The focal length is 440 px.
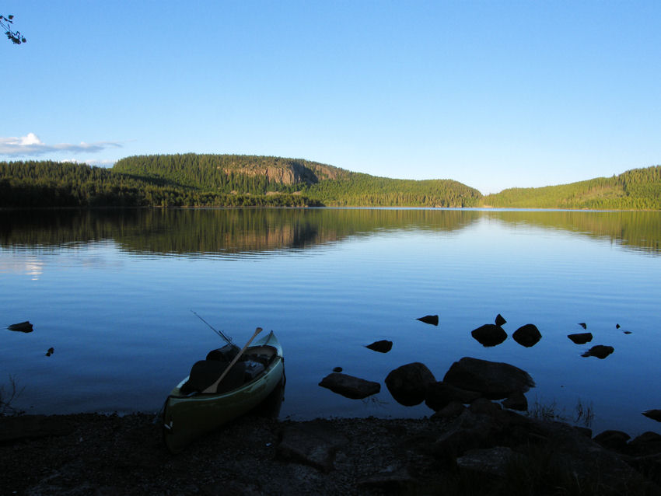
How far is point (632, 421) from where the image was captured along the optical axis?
1306cm

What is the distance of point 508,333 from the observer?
22000mm

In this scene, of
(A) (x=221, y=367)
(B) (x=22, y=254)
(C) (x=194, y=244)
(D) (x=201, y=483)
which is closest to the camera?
(D) (x=201, y=483)

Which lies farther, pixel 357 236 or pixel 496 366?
pixel 357 236

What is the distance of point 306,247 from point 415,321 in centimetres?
3434

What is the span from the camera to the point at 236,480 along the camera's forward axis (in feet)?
30.8

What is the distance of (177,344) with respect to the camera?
1909 centimetres

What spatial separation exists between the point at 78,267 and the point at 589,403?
39.1m

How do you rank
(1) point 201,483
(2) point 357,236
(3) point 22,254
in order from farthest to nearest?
(2) point 357,236
(3) point 22,254
(1) point 201,483

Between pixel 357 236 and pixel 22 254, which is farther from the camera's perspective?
pixel 357 236

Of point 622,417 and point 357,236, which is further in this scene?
point 357,236

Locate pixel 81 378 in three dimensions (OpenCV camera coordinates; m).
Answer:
(-8.56, 4.47, 15.23)

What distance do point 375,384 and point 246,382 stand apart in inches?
186

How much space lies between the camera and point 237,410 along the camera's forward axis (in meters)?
11.9

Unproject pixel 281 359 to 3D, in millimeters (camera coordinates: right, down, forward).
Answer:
(-1625, 3732, 14836)

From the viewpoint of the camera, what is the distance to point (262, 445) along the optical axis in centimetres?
1102

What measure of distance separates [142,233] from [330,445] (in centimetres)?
6955

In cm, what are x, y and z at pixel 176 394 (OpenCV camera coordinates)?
(-382, 364, 1103)

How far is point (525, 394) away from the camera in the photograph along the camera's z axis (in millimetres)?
14797

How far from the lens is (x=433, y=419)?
12.8m

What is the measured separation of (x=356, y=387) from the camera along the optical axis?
1452 centimetres

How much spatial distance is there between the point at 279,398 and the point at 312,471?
4613 mm

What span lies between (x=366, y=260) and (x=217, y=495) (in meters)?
38.1
